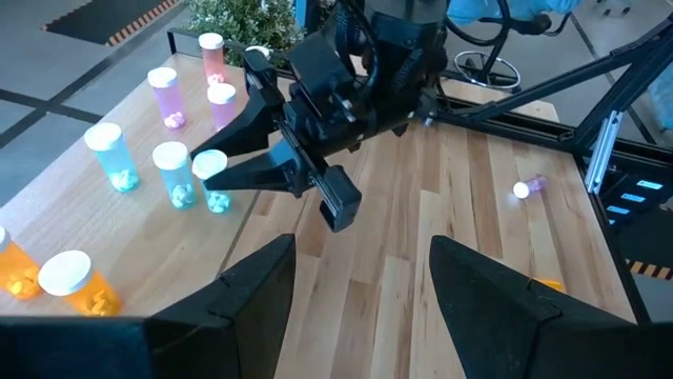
Prompt: which is closer to the gripper fingertips, the white cap at (66, 272) or the pink bottle at (162, 77)?
A) the pink bottle
B) the white cap
Response: B

Prompt: Measured from the camera's view, what's the offset of the orange medicine bottle at (19, 268) from the pink bottle at (162, 77) in left/right, up/down and forward/back?
A) left: 0.044 metres, up: 0.169 metres, back: 0.108 metres
B) right: 0.044 metres, down: 0.169 metres, back: 0.108 metres
C) left: 0.044 metres, down: 0.169 metres, back: 0.108 metres
D) right: 0.044 metres, up: 0.169 metres, back: 0.108 metres
Response: C

